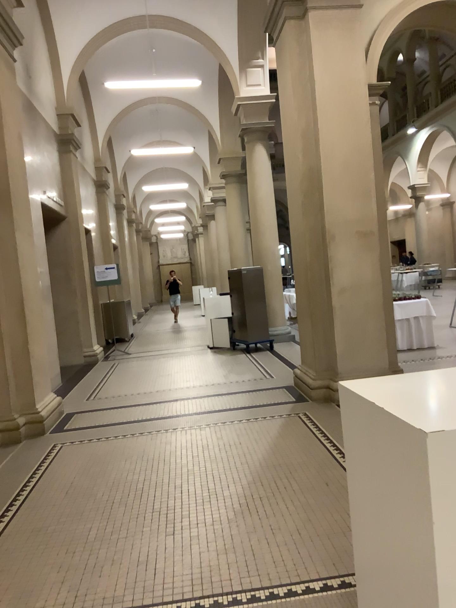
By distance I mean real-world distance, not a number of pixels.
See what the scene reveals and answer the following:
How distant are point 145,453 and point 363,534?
2736 mm

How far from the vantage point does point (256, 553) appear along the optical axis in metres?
2.53

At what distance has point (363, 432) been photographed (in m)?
1.54

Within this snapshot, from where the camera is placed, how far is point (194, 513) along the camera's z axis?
300cm

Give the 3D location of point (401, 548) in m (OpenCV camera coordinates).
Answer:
(0.46, 0.65, 1.35)

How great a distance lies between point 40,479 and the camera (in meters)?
3.77

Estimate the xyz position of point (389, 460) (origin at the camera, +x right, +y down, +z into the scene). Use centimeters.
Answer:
(43, 43, 137)

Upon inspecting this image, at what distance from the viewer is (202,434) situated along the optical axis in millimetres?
4441

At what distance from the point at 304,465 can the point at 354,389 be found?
2132 mm

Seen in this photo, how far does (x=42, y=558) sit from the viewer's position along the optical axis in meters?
2.68

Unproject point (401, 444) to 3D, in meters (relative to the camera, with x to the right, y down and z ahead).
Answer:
(0.44, 0.36, 1.29)

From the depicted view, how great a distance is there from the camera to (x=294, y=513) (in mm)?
2900

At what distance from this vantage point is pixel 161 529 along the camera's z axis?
284 centimetres

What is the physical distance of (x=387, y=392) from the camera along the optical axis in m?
1.53

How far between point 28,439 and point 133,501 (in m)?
2.12
